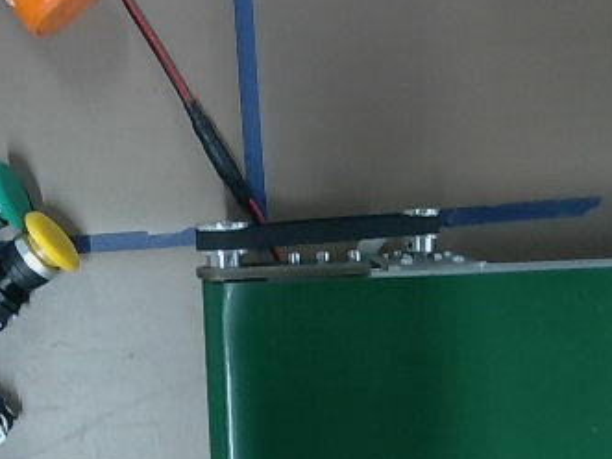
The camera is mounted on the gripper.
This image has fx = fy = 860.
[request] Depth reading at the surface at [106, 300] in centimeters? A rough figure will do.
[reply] 47
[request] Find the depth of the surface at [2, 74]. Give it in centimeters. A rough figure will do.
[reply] 46
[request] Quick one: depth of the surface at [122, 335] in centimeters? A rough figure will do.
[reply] 47
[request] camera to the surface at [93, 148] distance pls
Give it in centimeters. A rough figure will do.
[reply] 47
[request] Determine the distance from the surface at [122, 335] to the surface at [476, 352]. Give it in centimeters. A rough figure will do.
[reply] 19
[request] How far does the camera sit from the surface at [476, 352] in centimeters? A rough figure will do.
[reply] 42
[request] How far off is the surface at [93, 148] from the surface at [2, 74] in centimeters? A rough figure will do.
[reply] 6
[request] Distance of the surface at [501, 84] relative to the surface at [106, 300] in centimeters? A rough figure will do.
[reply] 24
